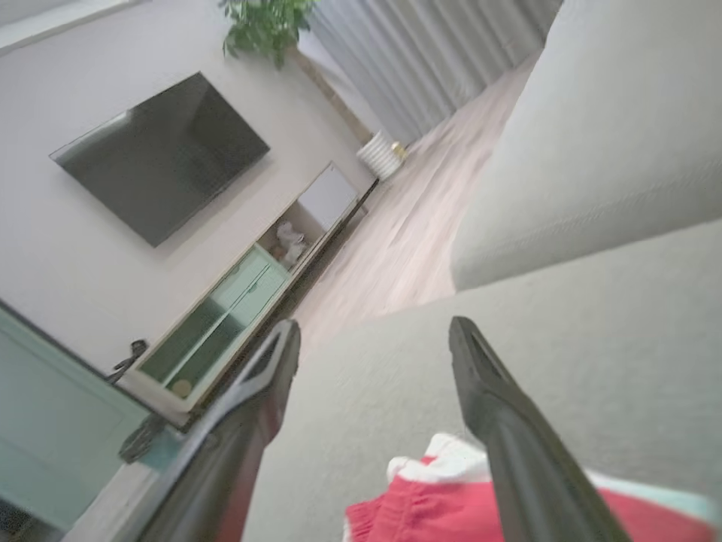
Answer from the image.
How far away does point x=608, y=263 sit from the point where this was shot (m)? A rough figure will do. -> roughly 0.29 m
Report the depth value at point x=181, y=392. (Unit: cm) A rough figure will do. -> roughly 202 cm
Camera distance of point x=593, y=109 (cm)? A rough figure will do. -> roughly 53 cm
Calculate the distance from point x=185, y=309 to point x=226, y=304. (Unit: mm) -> roughly 313 mm
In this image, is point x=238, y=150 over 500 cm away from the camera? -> no
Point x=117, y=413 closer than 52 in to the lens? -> no
